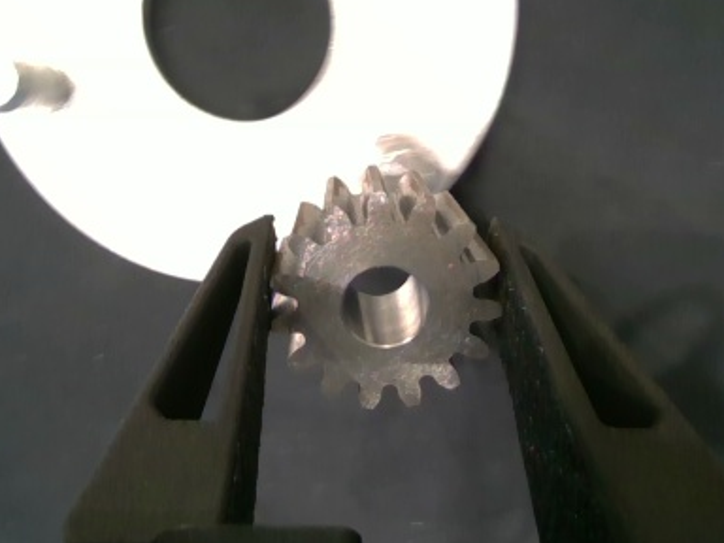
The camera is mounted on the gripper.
How far does the camera sit from the spot at pixel 709,208, in mm? Answer: ~180 mm.
How far is the silvery planetary gear seen at 383,312 from where the picture was taken, in mm? Answer: ~120 mm.
Which one's further back, the spot at pixel 362,59 or the spot at pixel 638,340? Answer: The spot at pixel 638,340.
How far away does the white disc seen at 451,32 sit from the point where this was shot, in mm? Answer: ~156 mm.
What margin of depth does the spot at pixel 253,59 have over the spot at pixel 340,366, in mm? Answer: ~48 mm.
How much distance separates the camera from the spot at pixel 295,83, in mm? Answer: ~160 mm.
